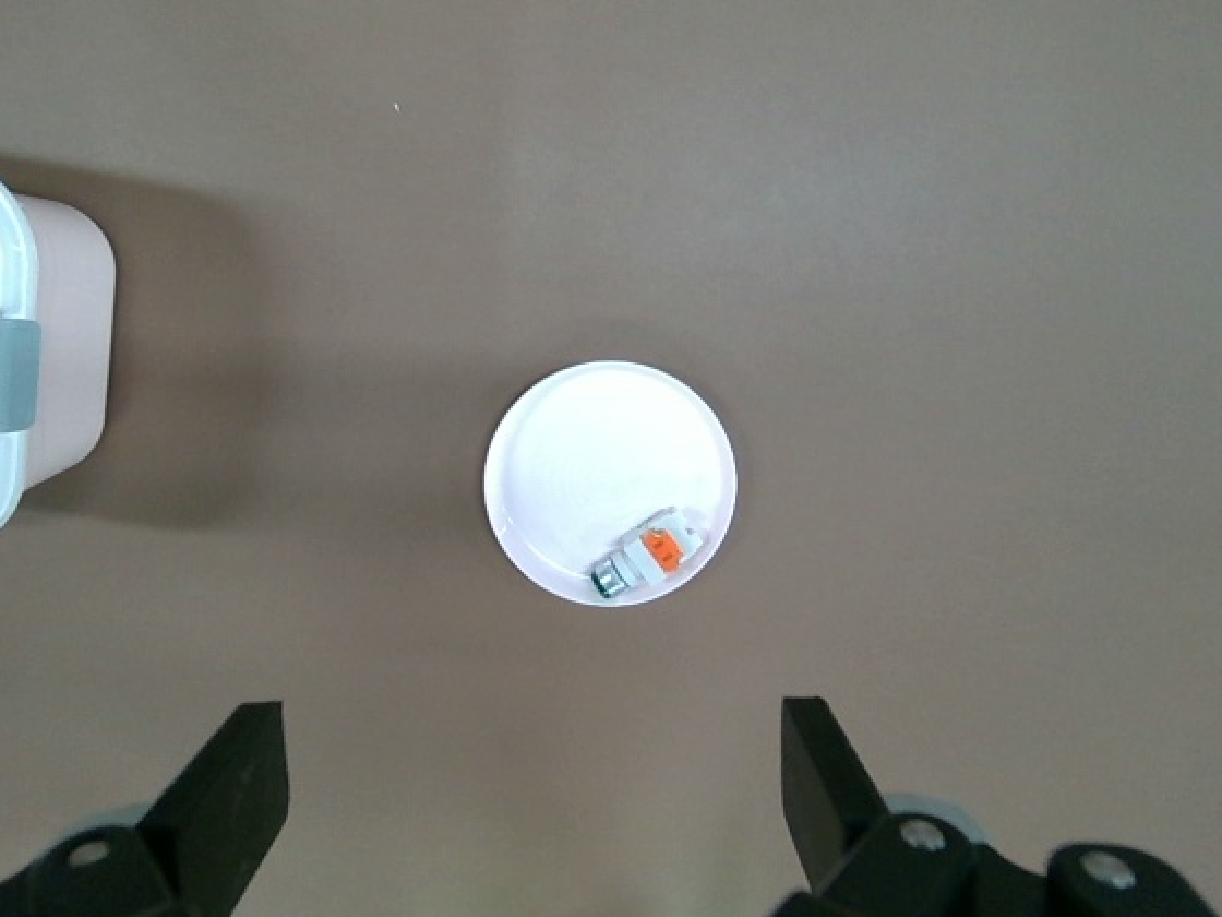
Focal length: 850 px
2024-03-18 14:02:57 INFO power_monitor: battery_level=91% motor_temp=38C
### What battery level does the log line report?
The log line reports a battery level of 91%.

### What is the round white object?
It is a shallow white dish or plate.

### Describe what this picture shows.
A small grey and orange part with a metal end sits on a round white dish on a plain brownish surface, with a pale container at the left edge and two dark gripper fingers at the bottom.

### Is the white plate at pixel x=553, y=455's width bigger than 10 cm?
Yep

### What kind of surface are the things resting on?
A plain brownish-grey surface

